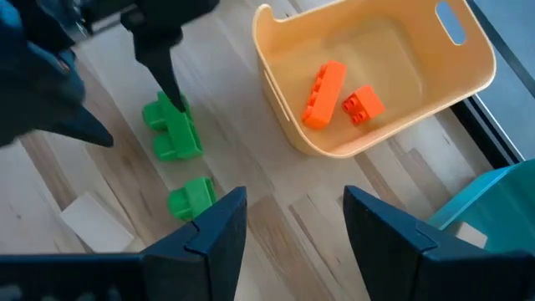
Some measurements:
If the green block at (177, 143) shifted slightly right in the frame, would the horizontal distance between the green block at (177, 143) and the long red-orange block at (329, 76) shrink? Yes.
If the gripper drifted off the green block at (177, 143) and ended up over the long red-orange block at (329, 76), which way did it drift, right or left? Right.
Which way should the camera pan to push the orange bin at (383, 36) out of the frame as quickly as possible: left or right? Left.
